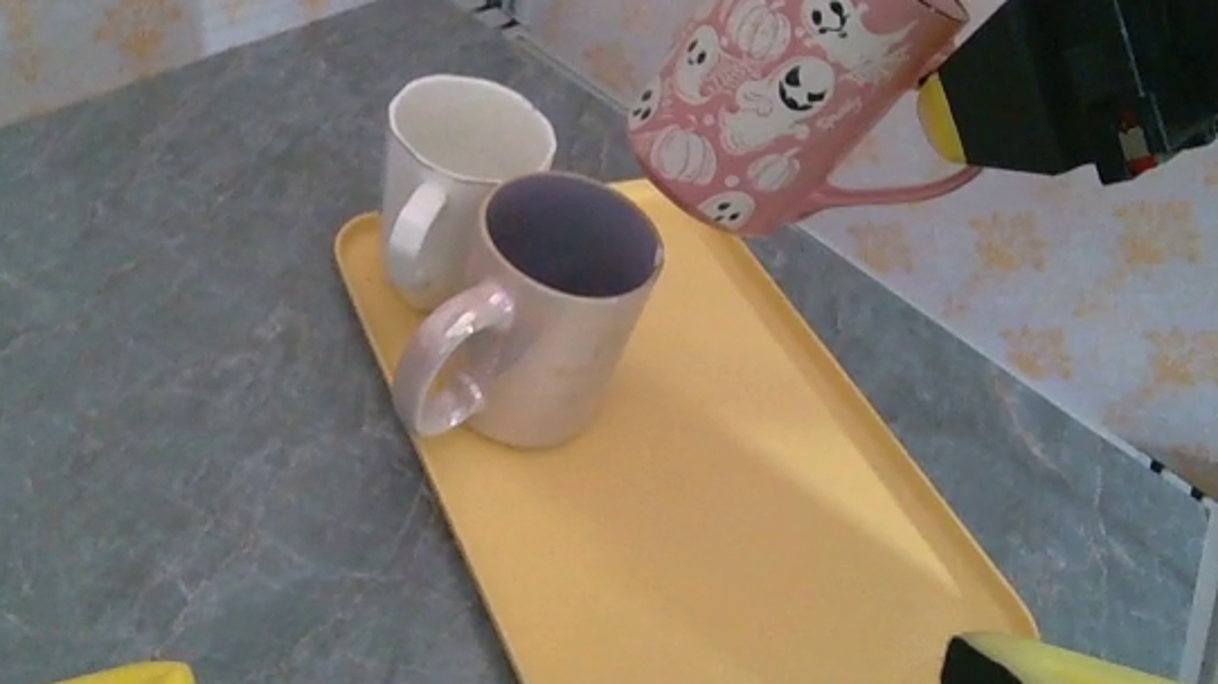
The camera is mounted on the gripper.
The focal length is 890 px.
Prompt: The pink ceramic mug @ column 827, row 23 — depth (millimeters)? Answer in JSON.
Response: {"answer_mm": 308}

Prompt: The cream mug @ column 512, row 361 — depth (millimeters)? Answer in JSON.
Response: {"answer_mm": 405}

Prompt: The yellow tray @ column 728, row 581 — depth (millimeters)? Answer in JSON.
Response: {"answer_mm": 439}

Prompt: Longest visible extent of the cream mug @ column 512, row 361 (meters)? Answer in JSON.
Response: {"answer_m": 0.135}

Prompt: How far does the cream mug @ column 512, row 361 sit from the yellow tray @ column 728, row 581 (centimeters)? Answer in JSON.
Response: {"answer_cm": 15.6}

